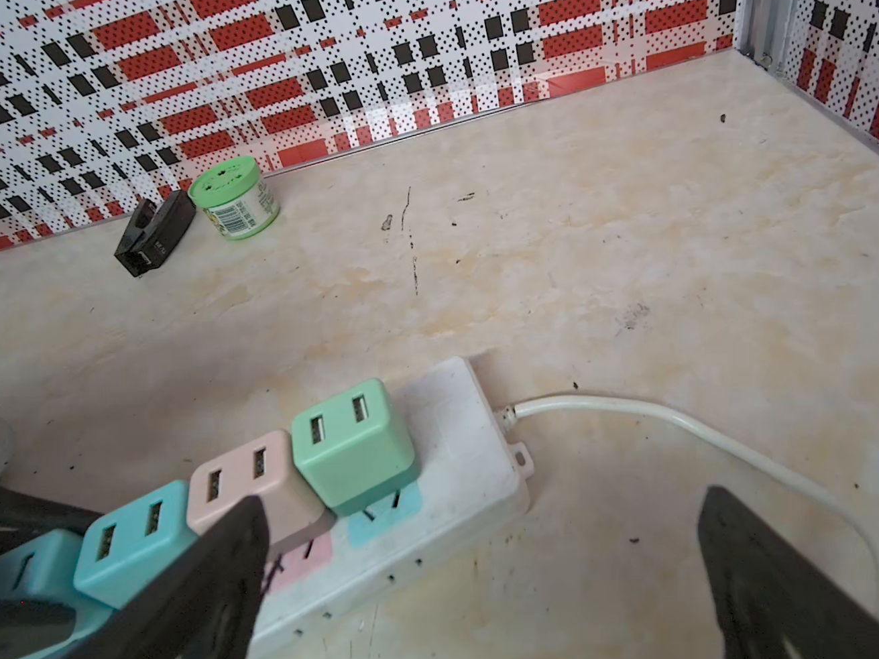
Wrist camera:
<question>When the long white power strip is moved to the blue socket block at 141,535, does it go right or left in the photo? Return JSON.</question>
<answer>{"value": "left"}</answer>
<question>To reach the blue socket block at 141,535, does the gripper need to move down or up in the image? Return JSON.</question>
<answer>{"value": "down"}</answer>
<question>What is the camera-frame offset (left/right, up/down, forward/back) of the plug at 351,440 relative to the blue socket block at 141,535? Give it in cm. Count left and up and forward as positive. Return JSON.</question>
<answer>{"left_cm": -7.7, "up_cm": 3.1, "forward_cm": 0.7}</answer>
